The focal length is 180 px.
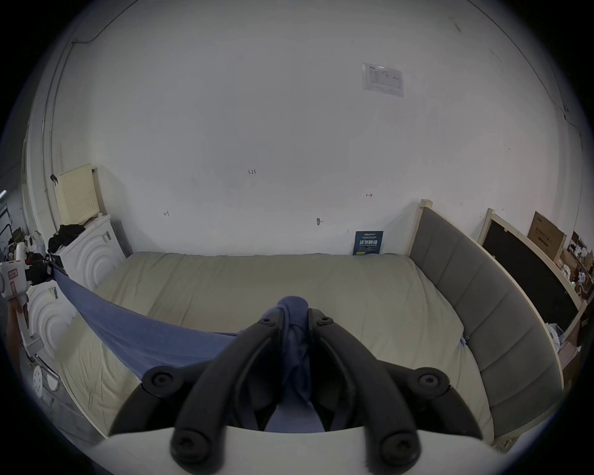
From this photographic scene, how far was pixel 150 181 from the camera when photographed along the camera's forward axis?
850 mm

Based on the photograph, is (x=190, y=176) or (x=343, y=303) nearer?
(x=343, y=303)

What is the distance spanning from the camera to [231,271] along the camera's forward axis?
0.869 metres

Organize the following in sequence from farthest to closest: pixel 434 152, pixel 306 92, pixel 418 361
pixel 434 152, pixel 306 92, pixel 418 361

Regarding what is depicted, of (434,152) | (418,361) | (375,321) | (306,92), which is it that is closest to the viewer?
(418,361)

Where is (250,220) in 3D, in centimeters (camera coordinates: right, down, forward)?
(-26.6, -9.5, 96.9)

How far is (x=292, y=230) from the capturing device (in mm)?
992

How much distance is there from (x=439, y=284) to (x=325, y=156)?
82.6cm

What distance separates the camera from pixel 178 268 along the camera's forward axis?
872 millimetres

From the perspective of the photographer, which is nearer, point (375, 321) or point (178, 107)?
point (375, 321)

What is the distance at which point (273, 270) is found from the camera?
2.880ft

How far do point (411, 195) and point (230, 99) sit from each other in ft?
3.605

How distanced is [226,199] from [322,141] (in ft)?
1.935

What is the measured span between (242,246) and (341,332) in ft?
3.389

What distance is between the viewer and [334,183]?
0.860 metres

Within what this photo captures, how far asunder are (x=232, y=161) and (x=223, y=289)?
2.086 feet

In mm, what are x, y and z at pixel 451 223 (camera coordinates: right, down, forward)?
(727, -66, 616)

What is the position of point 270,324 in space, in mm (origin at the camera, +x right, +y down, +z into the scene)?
(-14, 47, 88)

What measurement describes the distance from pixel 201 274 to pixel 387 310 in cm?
90.2

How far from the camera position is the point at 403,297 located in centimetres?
64.5

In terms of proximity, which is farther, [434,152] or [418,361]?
[434,152]

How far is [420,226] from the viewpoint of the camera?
824mm

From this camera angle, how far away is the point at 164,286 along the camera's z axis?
726mm
